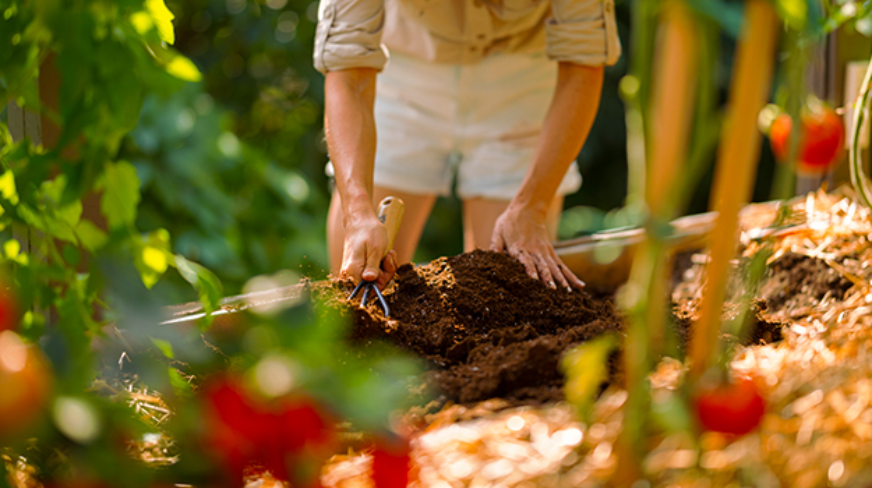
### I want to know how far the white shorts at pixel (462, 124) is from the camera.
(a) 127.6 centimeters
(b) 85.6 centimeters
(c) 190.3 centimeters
c

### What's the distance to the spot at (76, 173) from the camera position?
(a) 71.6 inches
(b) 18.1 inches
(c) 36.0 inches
c

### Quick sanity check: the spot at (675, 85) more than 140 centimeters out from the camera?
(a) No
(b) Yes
a

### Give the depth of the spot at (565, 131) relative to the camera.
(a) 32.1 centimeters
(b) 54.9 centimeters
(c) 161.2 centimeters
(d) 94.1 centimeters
c

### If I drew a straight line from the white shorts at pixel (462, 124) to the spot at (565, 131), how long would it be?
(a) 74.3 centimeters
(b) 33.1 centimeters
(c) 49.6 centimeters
b

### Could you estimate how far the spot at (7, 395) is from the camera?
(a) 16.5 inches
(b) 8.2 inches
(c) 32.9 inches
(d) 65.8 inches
c

